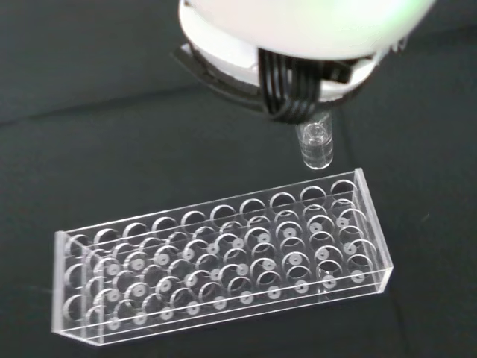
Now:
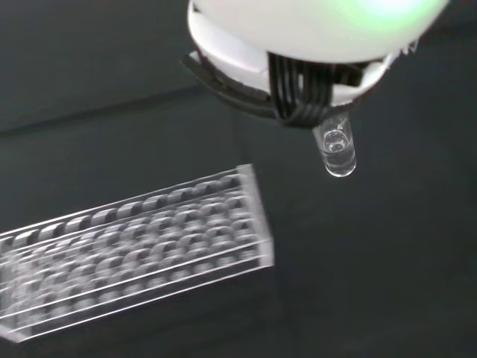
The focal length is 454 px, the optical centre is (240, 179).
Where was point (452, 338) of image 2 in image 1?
out of view
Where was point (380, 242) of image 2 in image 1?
out of view
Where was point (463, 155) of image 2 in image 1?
out of view
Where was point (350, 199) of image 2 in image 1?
out of view
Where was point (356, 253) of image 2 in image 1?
out of view
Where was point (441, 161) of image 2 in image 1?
out of view
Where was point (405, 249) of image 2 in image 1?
out of view
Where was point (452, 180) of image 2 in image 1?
out of view
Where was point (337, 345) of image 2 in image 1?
out of view
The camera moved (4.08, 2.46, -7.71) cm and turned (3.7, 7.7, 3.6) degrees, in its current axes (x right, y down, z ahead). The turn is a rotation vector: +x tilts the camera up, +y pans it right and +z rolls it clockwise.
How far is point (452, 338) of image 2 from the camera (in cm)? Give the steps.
In image 1: out of view, so can't triangulate
Estimated depth ~ 41.5 cm
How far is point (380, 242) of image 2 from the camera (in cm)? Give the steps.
In image 1: out of view, so can't triangulate
Estimated depth ~ 46.6 cm
